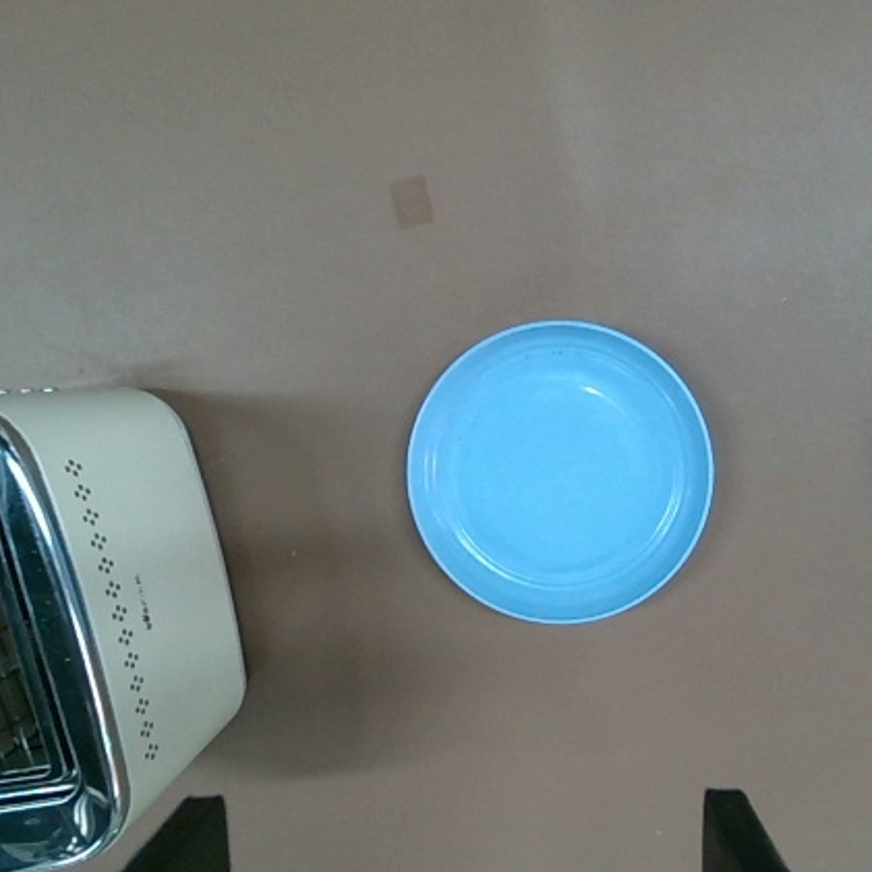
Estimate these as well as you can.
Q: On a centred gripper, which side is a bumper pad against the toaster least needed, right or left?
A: Right.
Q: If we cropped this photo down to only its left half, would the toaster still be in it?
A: Yes.
